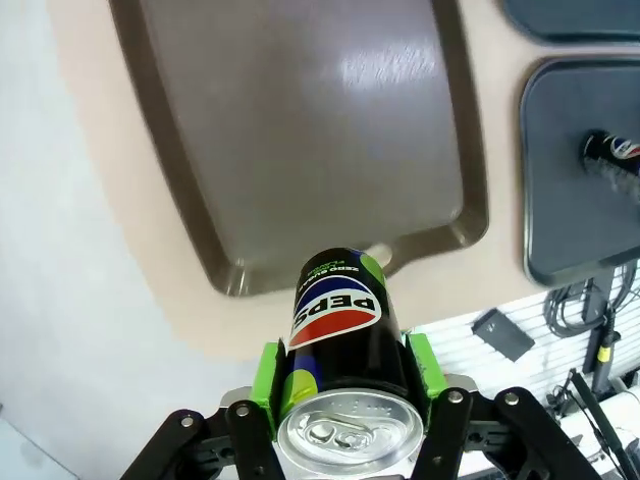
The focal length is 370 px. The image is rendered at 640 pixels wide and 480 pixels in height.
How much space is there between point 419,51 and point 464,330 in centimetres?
49.3

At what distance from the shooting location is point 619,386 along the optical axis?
2.332 feet

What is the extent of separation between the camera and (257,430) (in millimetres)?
93

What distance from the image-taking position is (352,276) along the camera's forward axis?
166mm

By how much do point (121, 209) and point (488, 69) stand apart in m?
0.394

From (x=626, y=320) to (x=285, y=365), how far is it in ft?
2.898

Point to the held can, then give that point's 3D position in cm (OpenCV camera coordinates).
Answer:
[343,323], at (0.9, 3.2, 13.7)

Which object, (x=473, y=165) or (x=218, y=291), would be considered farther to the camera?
(x=218, y=291)

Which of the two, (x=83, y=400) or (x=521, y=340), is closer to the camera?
(x=521, y=340)

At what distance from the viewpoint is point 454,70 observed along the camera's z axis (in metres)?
0.287

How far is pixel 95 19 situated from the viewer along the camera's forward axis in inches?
10.40

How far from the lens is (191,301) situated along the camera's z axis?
41.3cm

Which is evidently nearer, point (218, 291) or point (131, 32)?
point (131, 32)

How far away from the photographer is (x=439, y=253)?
13.91 inches

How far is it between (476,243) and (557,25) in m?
0.238

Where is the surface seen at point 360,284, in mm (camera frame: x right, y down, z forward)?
(18, 20, 161)

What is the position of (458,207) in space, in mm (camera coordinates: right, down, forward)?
(138, -33, 352)

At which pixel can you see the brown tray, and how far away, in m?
[299,150], 0.329 m

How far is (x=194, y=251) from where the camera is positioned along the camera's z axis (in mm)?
349
